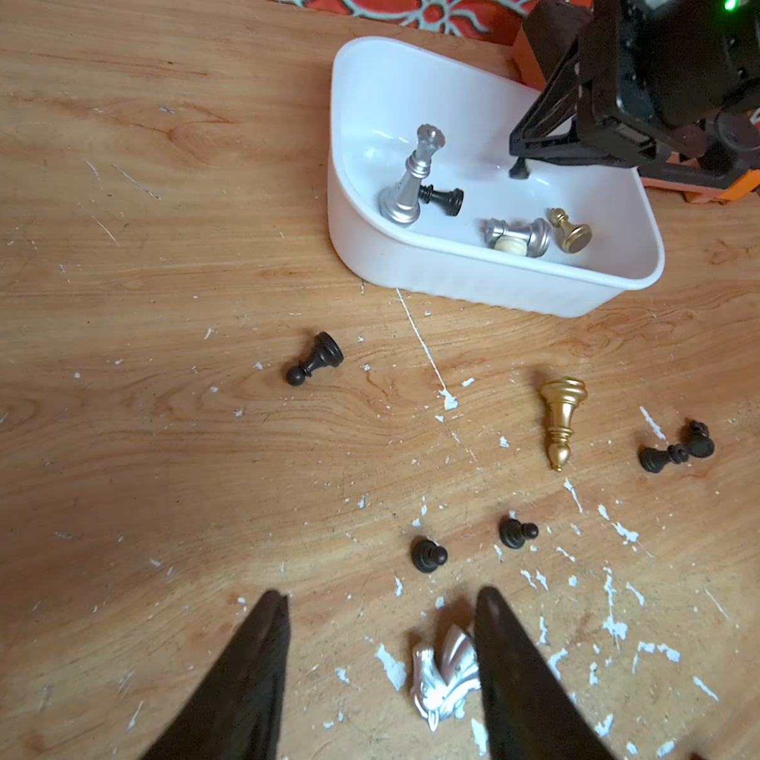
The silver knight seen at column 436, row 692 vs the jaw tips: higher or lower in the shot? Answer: Lower
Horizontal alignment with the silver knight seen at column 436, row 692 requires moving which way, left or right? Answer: Right
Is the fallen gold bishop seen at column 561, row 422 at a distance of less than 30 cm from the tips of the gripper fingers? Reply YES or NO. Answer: YES
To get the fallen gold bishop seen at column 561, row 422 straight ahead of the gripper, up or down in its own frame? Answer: Down
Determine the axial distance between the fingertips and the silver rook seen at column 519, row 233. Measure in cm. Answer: 27.6 cm
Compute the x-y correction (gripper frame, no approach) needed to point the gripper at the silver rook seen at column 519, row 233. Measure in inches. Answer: Right by 4.3 in and up by 1.0 in
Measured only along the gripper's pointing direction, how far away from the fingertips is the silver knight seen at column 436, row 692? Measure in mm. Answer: 51 mm
